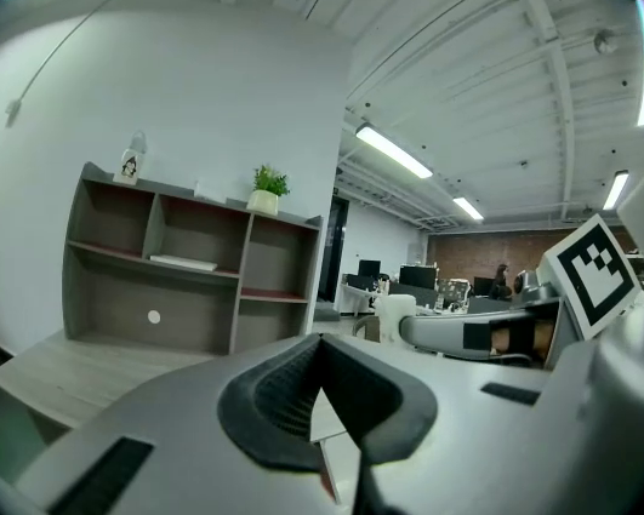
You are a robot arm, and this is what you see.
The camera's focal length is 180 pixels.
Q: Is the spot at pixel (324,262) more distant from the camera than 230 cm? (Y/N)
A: Y
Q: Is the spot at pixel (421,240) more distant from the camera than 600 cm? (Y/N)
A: N
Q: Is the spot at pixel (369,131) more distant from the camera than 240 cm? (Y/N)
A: N
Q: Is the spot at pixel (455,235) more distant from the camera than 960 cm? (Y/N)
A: N
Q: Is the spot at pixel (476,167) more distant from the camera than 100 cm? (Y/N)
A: Y
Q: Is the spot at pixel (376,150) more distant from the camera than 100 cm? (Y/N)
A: Y
